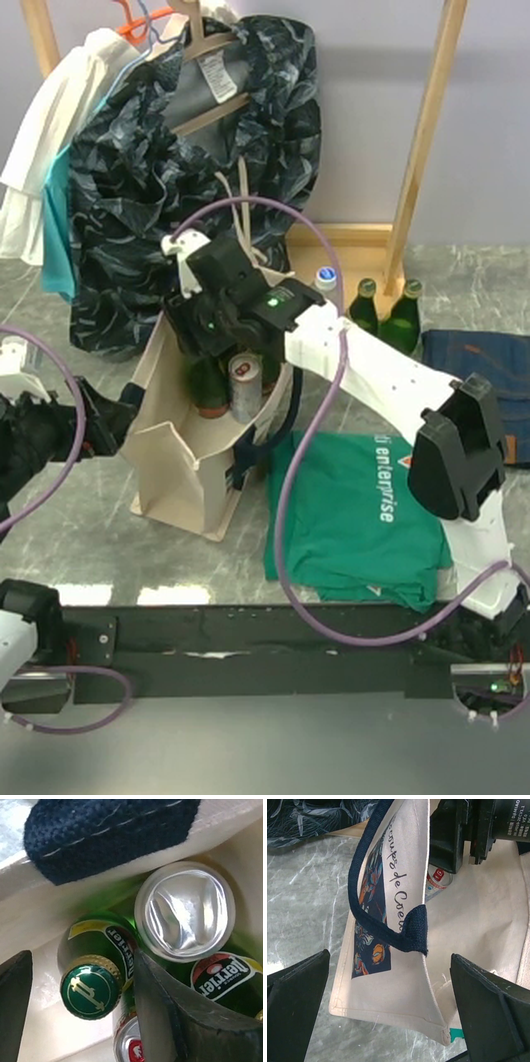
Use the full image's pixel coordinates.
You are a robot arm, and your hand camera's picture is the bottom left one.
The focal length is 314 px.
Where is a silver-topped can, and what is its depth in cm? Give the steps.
Pixel: (186, 909)
Opposite edges: (138, 930), (232, 893)
Span in pixels = √((232 − 138)² + (930 − 893)²) = 101 px
Physical span ≈ 5.4 cm
Distance from the camera = focal length × physical span ÷ span in pixels = 314 × 5.4 ÷ 101 = 16.8 cm
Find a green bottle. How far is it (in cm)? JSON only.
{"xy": [94, 945], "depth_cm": 18.5}
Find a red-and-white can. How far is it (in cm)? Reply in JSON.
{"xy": [131, 1050], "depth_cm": 19.0}
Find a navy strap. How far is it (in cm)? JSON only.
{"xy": [114, 805], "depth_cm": 5.9}
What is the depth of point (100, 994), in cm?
13.4
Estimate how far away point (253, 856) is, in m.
0.153
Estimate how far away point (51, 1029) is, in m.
0.326
